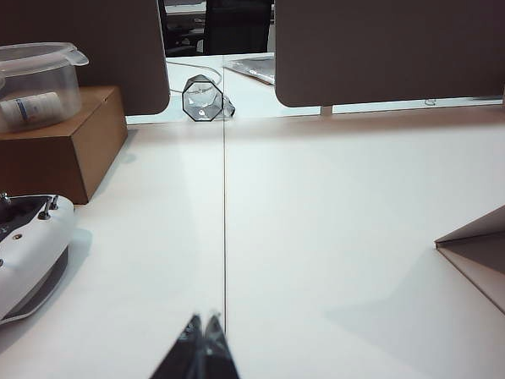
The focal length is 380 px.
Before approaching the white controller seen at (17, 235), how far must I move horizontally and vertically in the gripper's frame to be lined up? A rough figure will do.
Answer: left: 183 millimeters, down: 122 millimeters
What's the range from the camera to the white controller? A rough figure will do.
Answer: 326 millimeters
